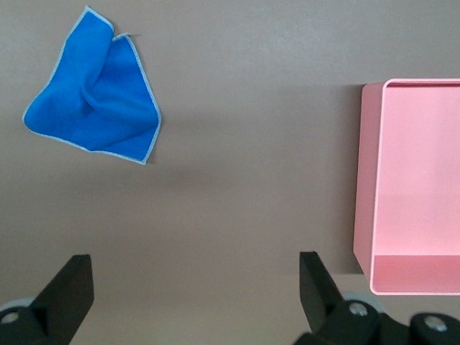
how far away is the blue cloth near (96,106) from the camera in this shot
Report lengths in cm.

55.8 cm

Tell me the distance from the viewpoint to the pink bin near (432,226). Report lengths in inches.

23.8 in

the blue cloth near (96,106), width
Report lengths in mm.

197 mm

